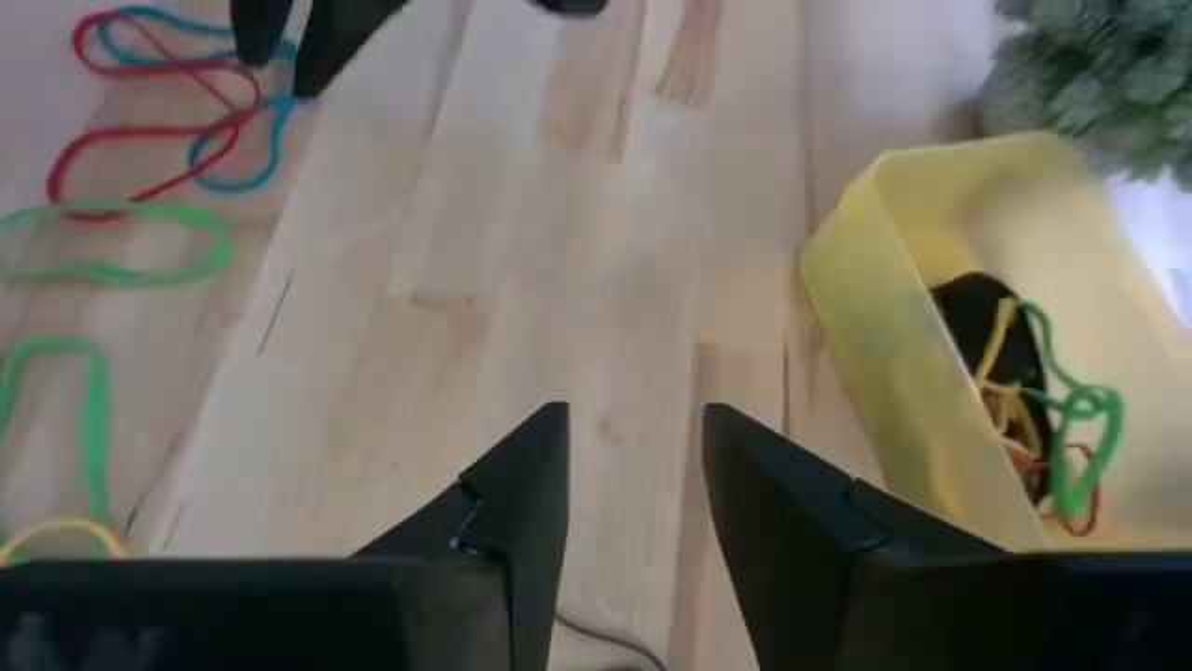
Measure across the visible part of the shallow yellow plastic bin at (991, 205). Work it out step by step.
Actual size ≈ 13.8 cm
Opposite edges: (860, 421), (1163, 299)
Size in pixels = √((1163 − 860)² + (421 − 299)²) = 327 px
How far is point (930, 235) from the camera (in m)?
0.319
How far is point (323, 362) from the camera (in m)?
0.222
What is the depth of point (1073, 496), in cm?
27.2
